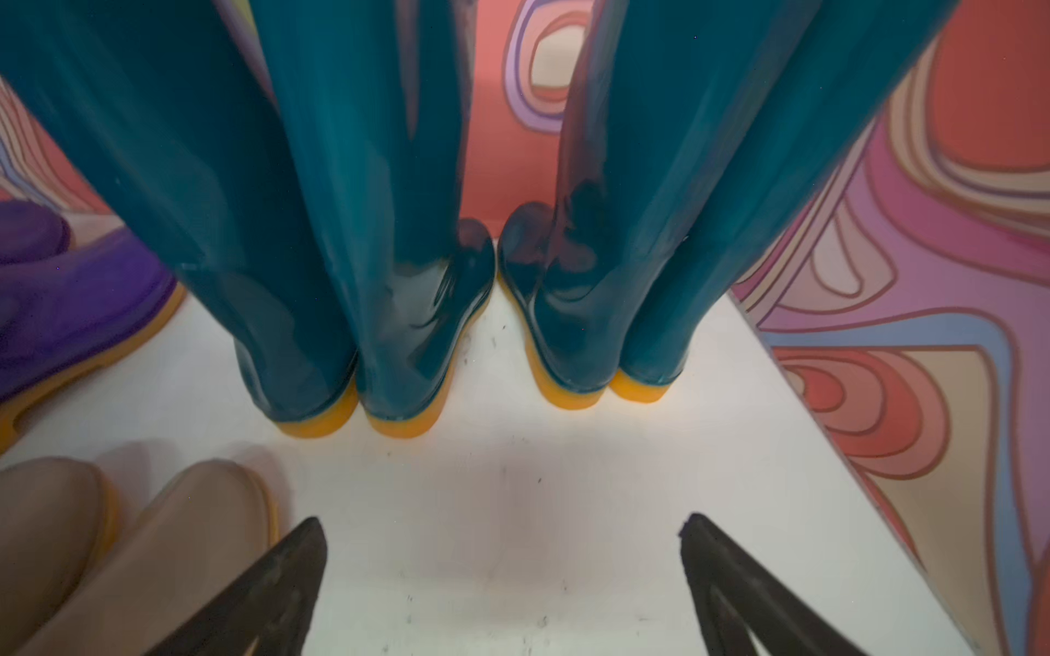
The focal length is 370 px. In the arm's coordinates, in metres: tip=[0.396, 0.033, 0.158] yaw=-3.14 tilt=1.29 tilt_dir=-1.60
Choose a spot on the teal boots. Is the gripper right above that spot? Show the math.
Teal boots: pixel (397, 228)
Spot straight below the gripper: (476, 650)
Error right in the image ≈ -0.049 m
Error up in the image ≈ 0.097 m
Image right, in the arm's axes = (cos(yaw), sin(yaw)) = (cos(-3.14), sin(-3.14)) = (-1.000, -0.002)
Image up, in the arm's axes = (-sin(yaw), cos(yaw)) = (0.002, -1.000)
Move = error right · image right + error up · image up = -0.049 · (-1.000, -0.002) + 0.097 · (0.002, -1.000) = (0.049, -0.097) m
New position = tip + move = (0.396, 0.033) + (0.049, -0.097) = (0.445, -0.064) m
Length of the move = √(0.049² + (-0.097)²) = 0.109 m
Lined up (within 0.02 m)? 0.109 ≥ 0.02, so no
